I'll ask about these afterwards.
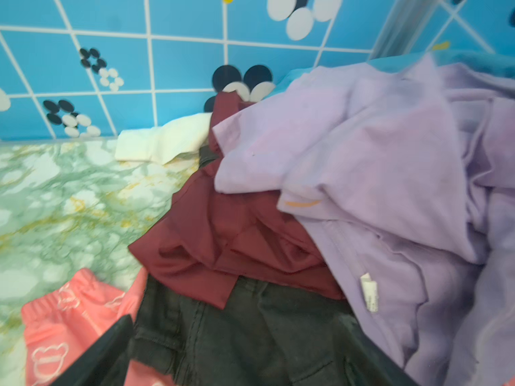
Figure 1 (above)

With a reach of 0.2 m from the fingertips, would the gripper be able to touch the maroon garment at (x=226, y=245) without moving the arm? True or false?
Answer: True.
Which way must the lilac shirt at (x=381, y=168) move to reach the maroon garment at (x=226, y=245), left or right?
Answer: Left.
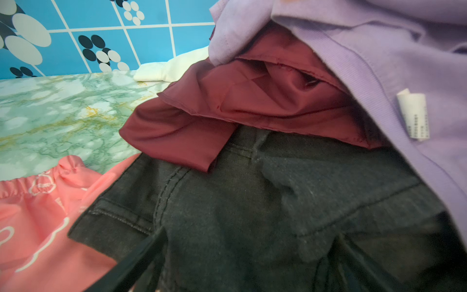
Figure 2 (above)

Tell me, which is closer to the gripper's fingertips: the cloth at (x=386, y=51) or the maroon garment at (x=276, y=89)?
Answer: The maroon garment.
